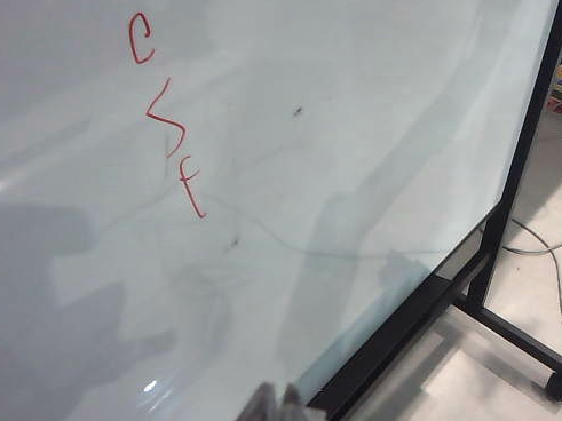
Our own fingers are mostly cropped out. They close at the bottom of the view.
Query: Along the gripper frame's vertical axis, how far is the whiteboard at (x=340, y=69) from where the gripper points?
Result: 36 mm down.
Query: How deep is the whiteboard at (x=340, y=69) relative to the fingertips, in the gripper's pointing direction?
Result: Approx. 357 mm.
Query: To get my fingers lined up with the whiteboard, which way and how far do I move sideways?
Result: 15 mm right.
